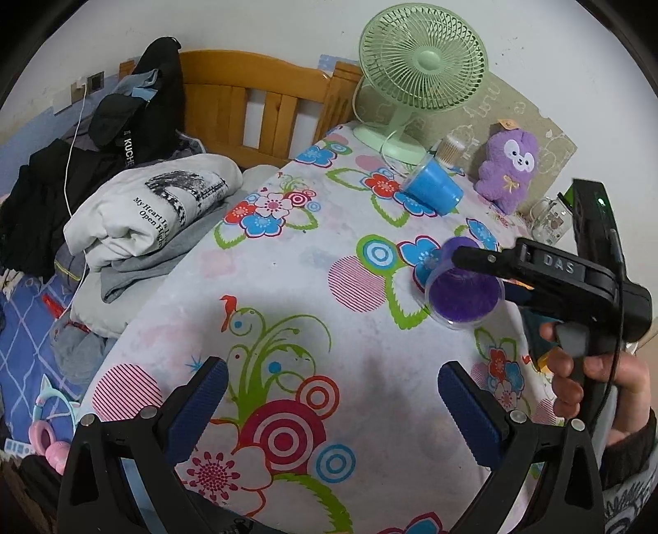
Prompt: How far away from the viewer does the purple cup @ <464, 296> sit? [cm] Format: JSON
Response: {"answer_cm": 22.6}

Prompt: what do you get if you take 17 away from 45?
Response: 45 minus 17 is 28.

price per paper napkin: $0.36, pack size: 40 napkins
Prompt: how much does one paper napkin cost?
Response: one paper napkin costs $0.36.

Prompt: Depth reading at the flowered worktop @ <287, 263>? [cm] Format: JSON
Response: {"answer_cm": 22.5}

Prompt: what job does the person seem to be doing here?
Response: handling cups with a gripper

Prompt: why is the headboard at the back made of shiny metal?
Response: it isn't metal, the headboard is wooden.

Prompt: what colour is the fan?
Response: light green

